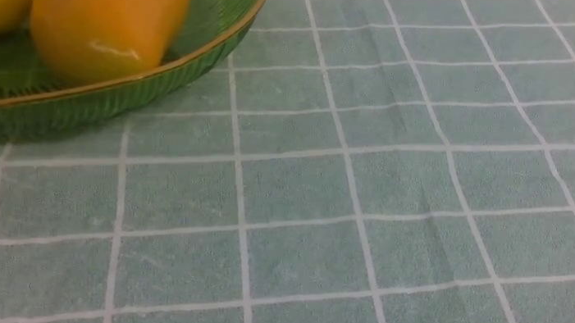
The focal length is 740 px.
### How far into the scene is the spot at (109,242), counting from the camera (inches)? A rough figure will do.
It's roughly 12 in from the lens.

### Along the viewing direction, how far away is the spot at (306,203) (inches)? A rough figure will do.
Looks like 12 in.

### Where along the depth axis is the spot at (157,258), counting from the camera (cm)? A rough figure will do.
The spot at (157,258) sits about 29 cm away.

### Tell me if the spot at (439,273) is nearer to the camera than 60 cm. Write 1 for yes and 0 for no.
1

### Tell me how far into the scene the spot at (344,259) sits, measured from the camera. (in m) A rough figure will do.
It's about 0.29 m away.

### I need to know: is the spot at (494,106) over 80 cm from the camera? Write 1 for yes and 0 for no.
0

